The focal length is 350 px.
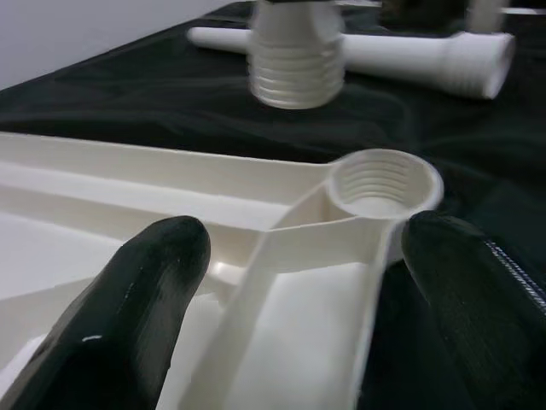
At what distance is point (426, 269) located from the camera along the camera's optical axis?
0.088 metres

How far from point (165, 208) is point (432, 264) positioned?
168 mm

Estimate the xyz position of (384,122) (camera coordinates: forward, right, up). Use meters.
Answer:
(0.262, 0.082, 0.062)

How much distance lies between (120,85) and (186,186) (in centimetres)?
25.5

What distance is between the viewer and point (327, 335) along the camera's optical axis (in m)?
0.141

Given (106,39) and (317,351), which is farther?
(106,39)

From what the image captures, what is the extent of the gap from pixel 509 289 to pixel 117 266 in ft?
0.244

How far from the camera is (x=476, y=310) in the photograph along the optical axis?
0.069m

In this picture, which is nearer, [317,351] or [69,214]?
[317,351]

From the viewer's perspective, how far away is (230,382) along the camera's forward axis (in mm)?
134

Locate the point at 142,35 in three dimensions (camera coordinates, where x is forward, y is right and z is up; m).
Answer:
(0.578, -0.222, 0.282)

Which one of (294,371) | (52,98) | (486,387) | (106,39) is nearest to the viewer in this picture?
(486,387)

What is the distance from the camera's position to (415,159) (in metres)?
0.187

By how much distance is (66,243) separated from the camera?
21.2cm

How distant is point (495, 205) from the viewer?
18.6 cm

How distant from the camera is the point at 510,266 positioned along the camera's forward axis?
65mm

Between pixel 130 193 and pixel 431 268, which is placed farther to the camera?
pixel 130 193

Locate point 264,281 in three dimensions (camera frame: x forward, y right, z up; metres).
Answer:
(0.164, -0.005, -0.036)

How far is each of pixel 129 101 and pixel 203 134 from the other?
0.454ft

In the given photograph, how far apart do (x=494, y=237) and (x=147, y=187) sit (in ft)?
0.702

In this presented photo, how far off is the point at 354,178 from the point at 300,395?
11.4cm

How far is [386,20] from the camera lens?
44.3cm

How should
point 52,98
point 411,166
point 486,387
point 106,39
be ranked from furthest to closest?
1. point 106,39
2. point 52,98
3. point 411,166
4. point 486,387
